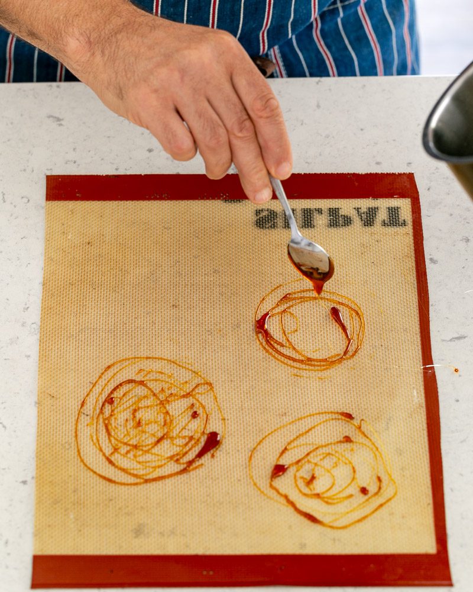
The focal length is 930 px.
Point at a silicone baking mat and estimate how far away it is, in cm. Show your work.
Pixel: (236, 386)
Edge pixels: (97, 176), (360, 582)
Size in pixels = √((360 - 97)² + (582 - 176)²) = 484 px
Actual size ≈ 34.7 cm
Depth = focal length × actual size / size in pixels = 930 × 34.7 / 484 = 66.7 cm
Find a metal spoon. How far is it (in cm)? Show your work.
Pixel: (304, 247)
Edge pixels: (269, 175), (321, 290)
Size in pixels = √((321 - 269)² + (290 - 175)²) = 126 px
Actual size ≈ 9.3 cm
Depth = focal length × actual size / size in pixels = 930 × 9.3 / 126 = 68.6 cm
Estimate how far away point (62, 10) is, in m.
0.67
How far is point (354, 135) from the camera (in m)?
0.74
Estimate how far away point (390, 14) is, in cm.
80.1
